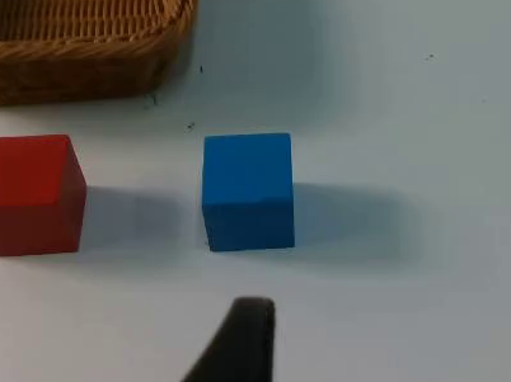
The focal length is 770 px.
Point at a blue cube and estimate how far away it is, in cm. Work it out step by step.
Pixel: (248, 189)
Edges: (244, 135), (249, 249)
Size in pixels = √((249 − 244)² + (249 − 135)²) = 114 px
Physical size ≈ 6.7 cm
Depth = focal length × physical size ÷ size in pixels = 770 × 6.7 ÷ 114 = 45.3 cm
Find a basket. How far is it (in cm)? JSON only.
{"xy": [40, 55], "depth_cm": 46.6}
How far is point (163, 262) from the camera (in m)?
0.450
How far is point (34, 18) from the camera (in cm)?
58.0
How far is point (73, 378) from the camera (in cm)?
40.5
